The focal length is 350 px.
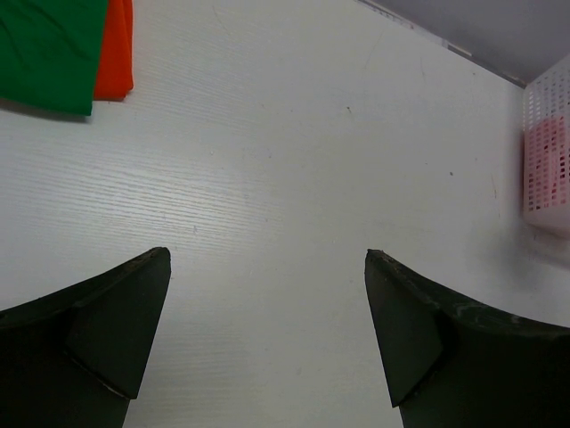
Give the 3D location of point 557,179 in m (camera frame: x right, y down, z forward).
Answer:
(0.447, -0.060, 0.553)

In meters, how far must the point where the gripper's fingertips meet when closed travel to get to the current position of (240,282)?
0.22

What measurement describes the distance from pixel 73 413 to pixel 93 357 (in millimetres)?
13

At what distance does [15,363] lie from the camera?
0.07m

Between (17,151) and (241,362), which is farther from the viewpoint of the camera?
(241,362)

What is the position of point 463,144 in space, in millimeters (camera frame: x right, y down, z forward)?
(300, -119, 562)

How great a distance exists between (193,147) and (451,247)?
0.40 m

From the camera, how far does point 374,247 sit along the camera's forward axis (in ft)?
1.48

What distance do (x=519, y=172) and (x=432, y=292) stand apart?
26.28 inches

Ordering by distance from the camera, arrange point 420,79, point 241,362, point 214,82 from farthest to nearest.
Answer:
point 420,79 → point 214,82 → point 241,362

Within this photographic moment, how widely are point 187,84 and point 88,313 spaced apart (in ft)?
1.07

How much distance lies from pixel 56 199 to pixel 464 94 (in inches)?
23.91

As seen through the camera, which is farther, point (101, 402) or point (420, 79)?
point (420, 79)

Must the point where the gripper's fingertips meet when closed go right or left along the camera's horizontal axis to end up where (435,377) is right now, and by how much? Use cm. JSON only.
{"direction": "right", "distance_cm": 4.3}

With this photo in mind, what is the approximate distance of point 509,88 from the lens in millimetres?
646

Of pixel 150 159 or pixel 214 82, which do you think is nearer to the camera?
pixel 150 159

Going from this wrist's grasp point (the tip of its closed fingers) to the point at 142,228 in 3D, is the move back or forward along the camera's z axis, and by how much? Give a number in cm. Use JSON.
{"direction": "forward", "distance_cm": 17.8}

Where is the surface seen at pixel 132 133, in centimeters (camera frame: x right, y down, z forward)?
(-14.0, -8.1, 33.5)

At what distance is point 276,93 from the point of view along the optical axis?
1.358 feet

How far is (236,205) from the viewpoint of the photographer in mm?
373

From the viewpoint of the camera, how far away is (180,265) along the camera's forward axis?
1.111 ft

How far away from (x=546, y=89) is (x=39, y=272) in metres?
0.79

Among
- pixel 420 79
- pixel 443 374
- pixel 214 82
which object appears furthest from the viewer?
pixel 420 79

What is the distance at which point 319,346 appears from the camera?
1.296 feet

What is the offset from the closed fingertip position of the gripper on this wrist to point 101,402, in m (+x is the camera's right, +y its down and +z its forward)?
(-0.043, 0.034, -0.055)

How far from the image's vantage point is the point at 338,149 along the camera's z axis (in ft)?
1.46

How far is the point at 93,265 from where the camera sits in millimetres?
305
